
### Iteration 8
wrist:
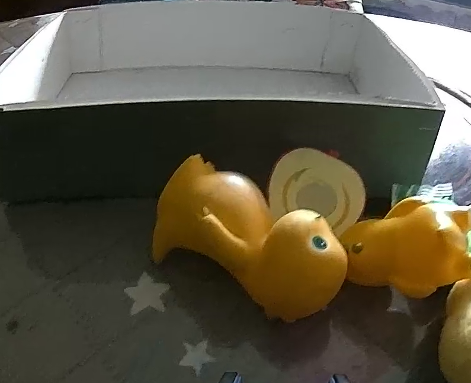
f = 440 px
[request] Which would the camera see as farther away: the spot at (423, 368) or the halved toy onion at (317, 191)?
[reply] halved toy onion at (317, 191)
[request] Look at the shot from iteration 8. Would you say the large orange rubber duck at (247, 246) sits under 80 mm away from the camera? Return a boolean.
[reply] false

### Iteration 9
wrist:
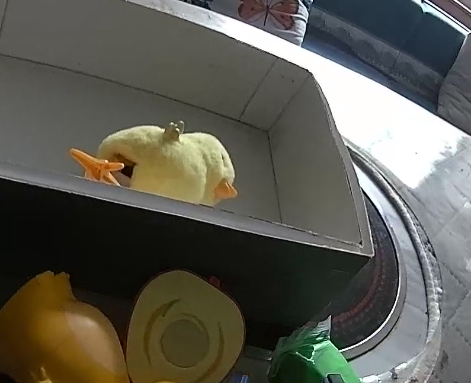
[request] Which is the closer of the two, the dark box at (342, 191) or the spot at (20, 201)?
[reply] spot at (20, 201)
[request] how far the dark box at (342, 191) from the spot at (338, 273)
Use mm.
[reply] 52
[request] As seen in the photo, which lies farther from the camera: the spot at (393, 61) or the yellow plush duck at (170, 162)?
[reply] spot at (393, 61)

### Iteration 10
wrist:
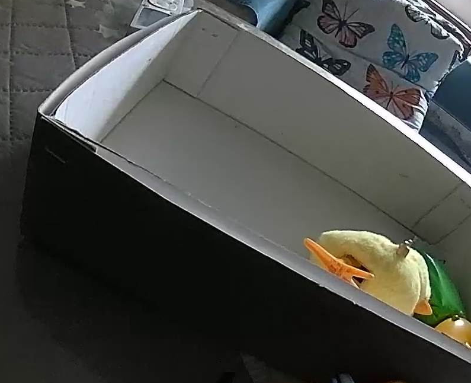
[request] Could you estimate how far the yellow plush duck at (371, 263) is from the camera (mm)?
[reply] 207
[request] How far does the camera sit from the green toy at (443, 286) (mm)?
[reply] 261
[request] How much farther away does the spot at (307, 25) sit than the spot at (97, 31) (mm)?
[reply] 1115

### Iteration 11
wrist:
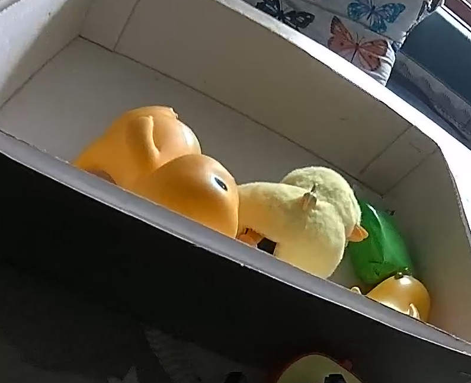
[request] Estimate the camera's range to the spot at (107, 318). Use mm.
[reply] 173
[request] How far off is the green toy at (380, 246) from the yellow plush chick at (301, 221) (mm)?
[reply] 82
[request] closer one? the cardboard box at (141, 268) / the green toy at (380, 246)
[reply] cardboard box
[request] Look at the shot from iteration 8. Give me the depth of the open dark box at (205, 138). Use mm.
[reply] 235
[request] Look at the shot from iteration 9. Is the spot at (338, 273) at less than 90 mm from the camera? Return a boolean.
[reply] false
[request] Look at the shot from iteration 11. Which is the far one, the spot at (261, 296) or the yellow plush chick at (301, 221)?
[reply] yellow plush chick at (301, 221)
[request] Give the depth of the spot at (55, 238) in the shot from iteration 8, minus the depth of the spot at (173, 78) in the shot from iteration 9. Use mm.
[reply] -95
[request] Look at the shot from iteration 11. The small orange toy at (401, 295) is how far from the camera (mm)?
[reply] 212
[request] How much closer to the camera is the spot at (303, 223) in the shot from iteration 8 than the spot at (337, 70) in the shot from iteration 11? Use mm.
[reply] 118
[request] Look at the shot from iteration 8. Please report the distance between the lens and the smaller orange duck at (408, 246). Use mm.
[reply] 169
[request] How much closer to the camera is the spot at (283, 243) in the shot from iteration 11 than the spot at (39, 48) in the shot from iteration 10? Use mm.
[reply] 131
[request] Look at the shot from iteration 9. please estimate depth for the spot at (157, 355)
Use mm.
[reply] 157
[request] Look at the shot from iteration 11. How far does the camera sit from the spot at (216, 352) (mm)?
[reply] 184
